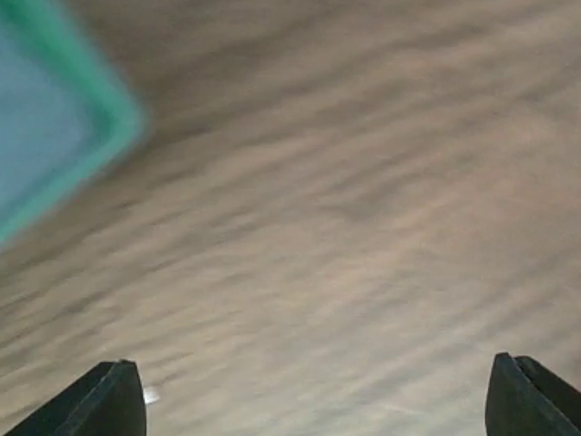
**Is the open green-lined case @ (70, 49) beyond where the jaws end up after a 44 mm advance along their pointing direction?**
yes

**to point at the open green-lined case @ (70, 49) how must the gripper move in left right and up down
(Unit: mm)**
66 mm left, 32 mm up

